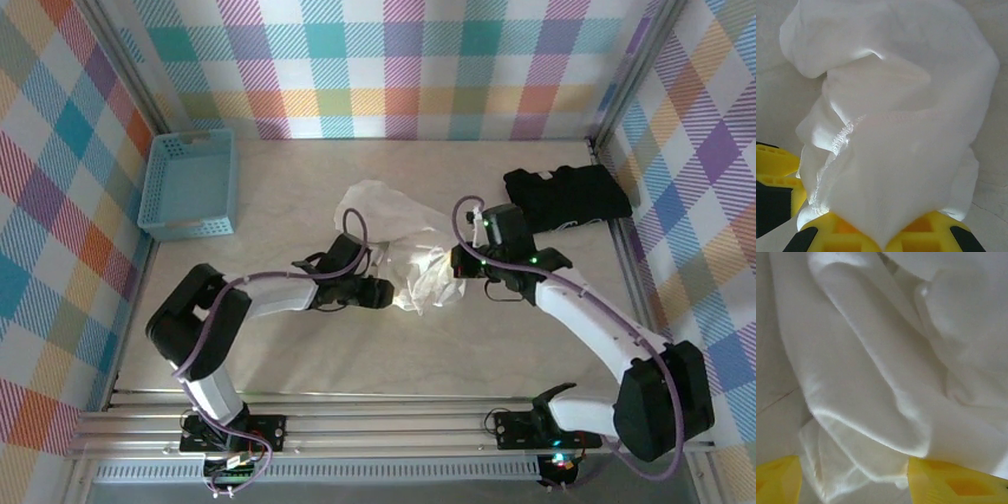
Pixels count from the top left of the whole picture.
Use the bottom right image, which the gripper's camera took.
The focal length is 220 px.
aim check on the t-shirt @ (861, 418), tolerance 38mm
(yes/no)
yes
